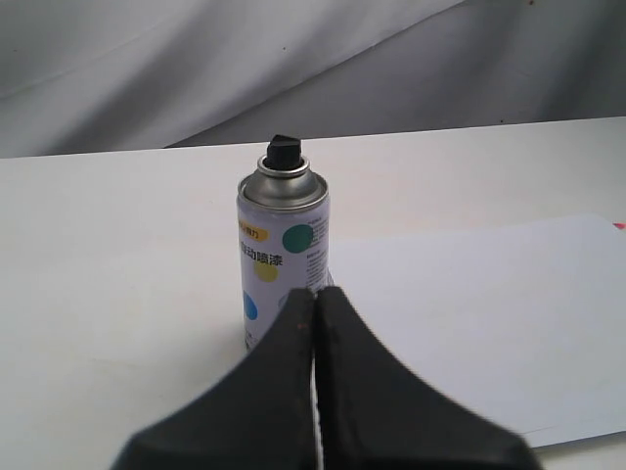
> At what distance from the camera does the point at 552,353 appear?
35.3 centimetres
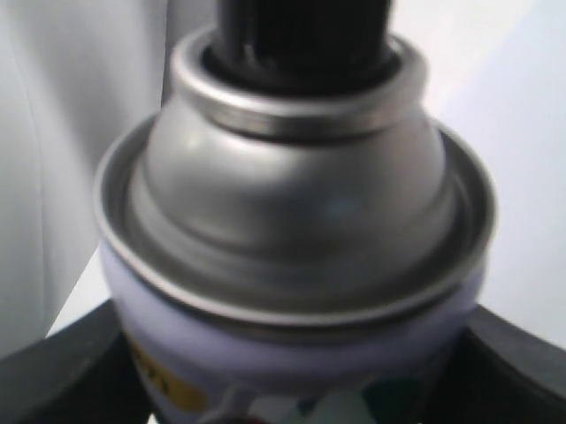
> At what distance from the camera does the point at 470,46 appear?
22.9 centimetres
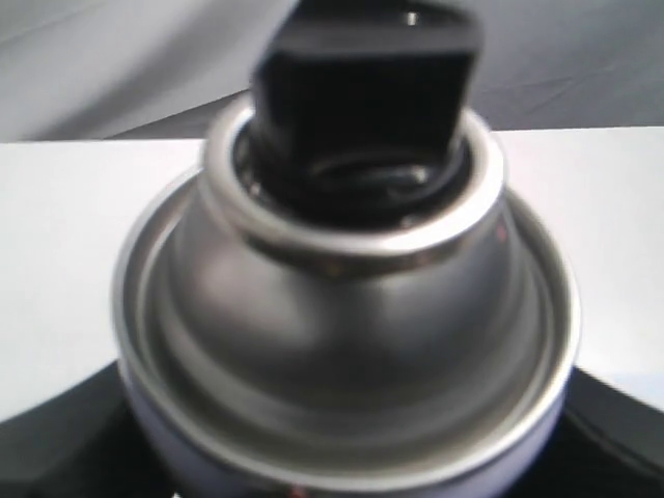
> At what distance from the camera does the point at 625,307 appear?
39.3 centimetres
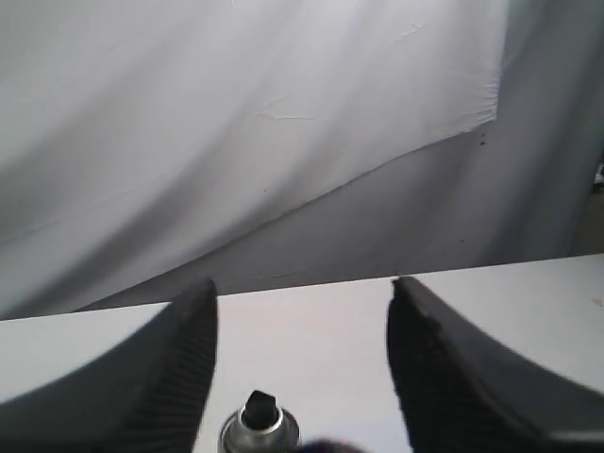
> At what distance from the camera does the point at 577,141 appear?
104.2 centimetres
